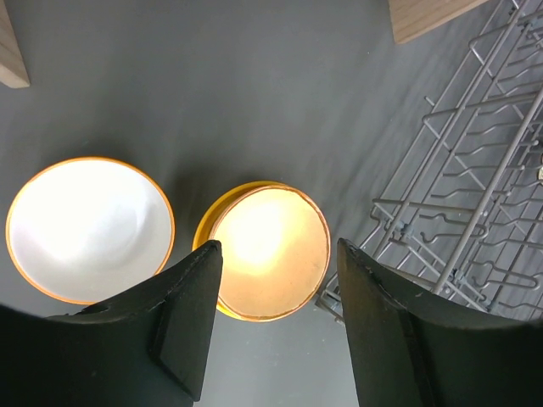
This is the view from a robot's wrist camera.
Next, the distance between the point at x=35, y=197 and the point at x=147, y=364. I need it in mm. Close to 227mm.
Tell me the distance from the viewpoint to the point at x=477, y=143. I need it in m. 0.45m.
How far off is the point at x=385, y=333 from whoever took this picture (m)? 0.08m or so.
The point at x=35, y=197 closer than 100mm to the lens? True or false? False.
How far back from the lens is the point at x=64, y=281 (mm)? I'd estimate 247mm.
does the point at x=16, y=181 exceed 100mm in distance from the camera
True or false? True.
